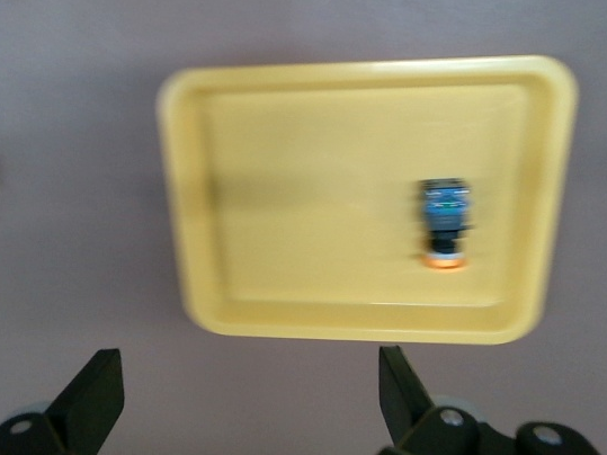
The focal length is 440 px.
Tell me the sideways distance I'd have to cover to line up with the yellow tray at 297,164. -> Best guess: 1.2 inches to the right.
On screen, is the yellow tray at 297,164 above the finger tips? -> Yes.
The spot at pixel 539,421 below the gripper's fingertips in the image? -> Yes.
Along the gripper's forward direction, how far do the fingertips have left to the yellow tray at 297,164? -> 9.8 inches along the approach axis.
